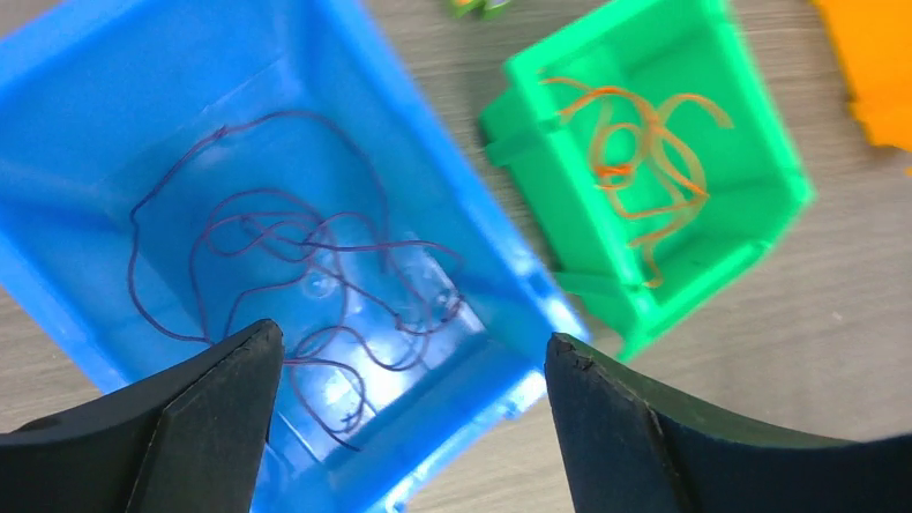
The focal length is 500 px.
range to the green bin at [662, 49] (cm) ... 28.2
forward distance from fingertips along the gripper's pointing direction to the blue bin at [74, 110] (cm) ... 8.6
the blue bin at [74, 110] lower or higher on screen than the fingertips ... higher
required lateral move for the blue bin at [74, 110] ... left
